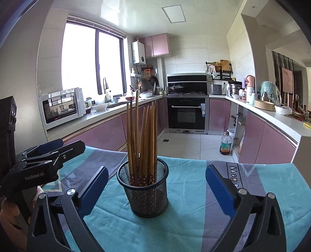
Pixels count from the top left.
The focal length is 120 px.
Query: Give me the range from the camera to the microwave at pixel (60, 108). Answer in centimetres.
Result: Close to 65.4 cm.
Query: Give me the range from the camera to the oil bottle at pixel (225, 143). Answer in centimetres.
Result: Close to 147.7 cm.
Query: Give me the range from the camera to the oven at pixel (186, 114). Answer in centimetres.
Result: Close to 225.4 cm.
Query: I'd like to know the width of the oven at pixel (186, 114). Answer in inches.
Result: Close to 31.9 in.
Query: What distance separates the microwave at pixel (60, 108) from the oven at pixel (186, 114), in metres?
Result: That's roughly 2.070 m.
